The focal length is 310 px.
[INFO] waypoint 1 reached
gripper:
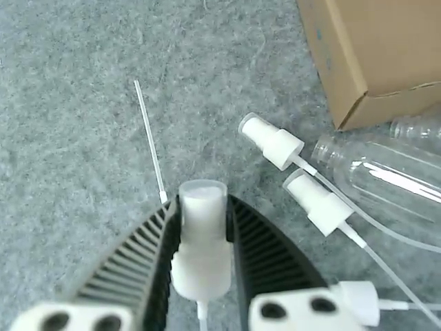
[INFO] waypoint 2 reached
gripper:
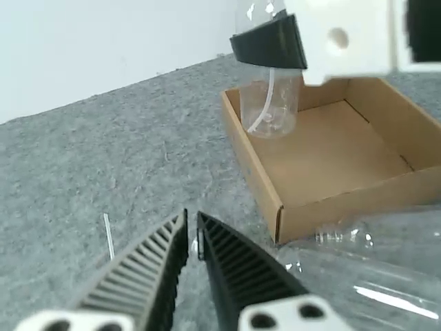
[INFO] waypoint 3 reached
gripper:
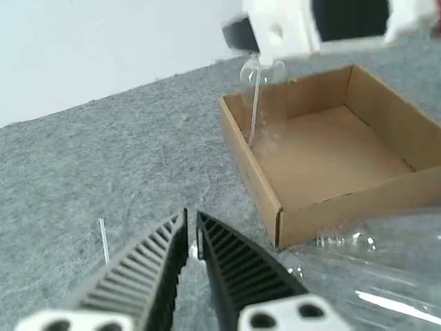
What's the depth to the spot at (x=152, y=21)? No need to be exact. In this image, the depth of the spot at (x=152, y=21) is roughly 50 cm.
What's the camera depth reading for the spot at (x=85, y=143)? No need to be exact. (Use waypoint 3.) Measured from the camera, the spot at (x=85, y=143) is 43 cm away.
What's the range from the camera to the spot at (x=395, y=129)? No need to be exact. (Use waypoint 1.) Measured from the camera, the spot at (x=395, y=129) is 19 cm away.
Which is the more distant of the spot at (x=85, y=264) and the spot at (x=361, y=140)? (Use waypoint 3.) Measured from the camera, the farther of the spot at (x=85, y=264) and the spot at (x=361, y=140) is the spot at (x=361, y=140).
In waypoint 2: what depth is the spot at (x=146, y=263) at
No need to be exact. The camera depth at the spot at (x=146, y=263) is 9 cm.
